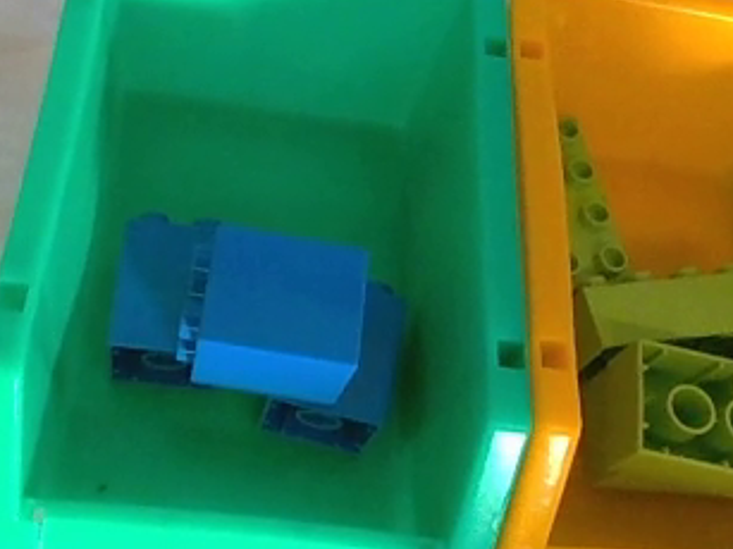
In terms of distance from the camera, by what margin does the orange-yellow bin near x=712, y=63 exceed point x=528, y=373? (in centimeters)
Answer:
8.4
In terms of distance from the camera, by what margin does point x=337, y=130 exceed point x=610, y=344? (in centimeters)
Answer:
5.1
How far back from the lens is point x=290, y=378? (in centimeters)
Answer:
23.1
